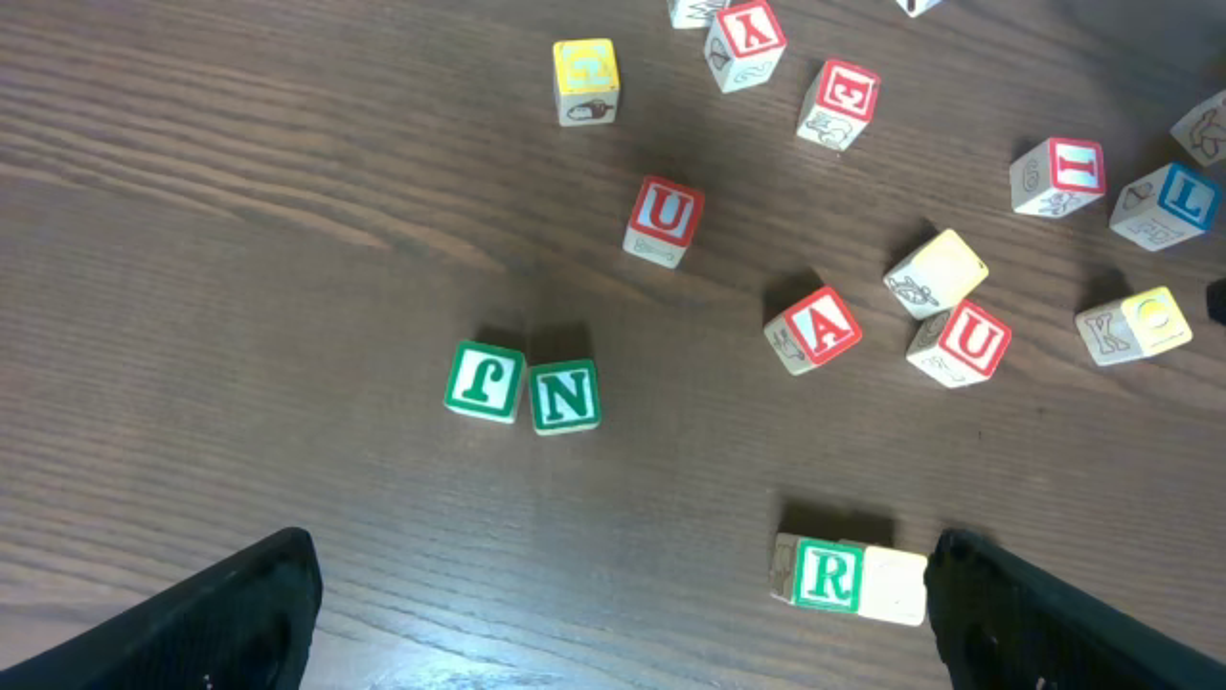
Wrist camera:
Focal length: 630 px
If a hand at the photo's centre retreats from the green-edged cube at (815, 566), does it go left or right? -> left
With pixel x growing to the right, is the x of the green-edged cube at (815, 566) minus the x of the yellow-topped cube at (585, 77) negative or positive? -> positive
